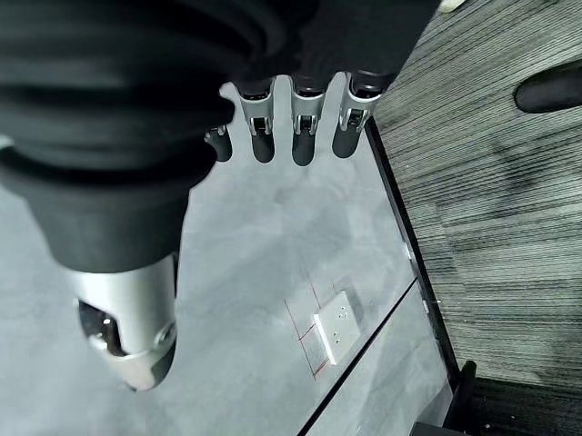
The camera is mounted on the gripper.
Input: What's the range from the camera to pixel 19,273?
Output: about 21.3 cm
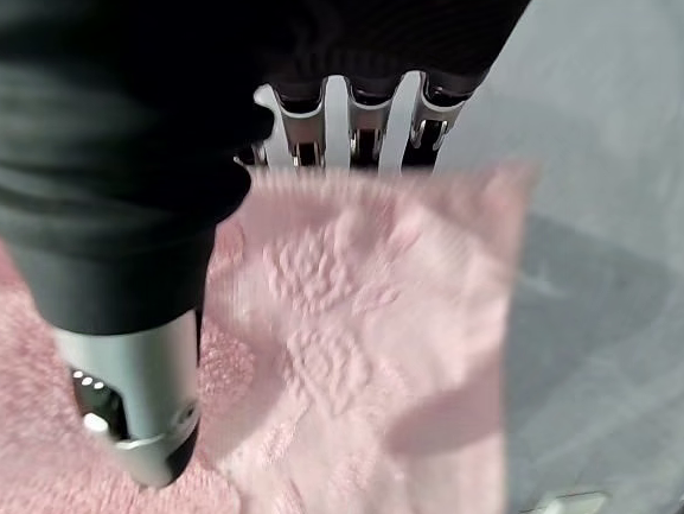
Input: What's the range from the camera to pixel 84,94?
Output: about 4.5 cm
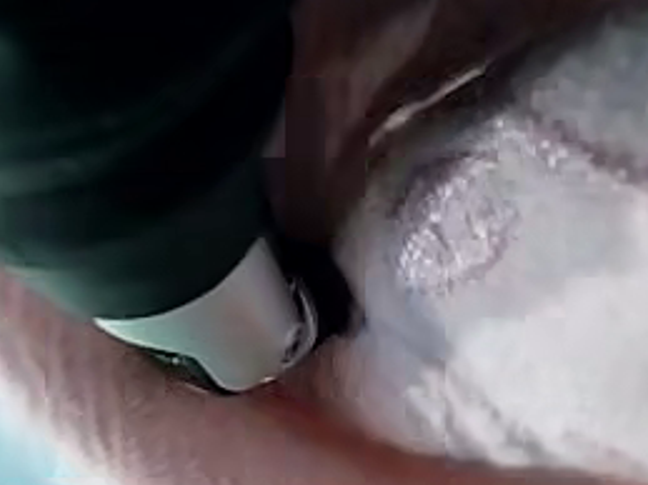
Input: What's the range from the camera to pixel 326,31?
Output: about 10.8 cm
